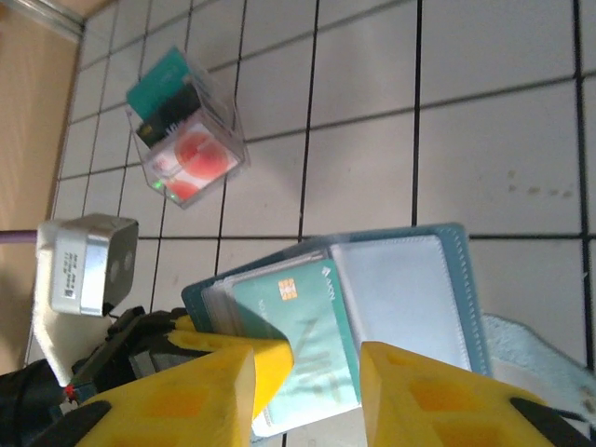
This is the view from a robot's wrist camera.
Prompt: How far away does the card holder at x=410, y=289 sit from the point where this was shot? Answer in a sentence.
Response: Its depth is about 175 mm.

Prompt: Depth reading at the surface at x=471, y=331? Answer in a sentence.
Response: The surface at x=471, y=331 sits about 164 mm away.

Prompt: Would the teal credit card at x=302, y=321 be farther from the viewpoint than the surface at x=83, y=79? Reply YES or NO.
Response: NO

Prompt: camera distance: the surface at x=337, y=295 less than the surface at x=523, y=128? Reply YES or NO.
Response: YES

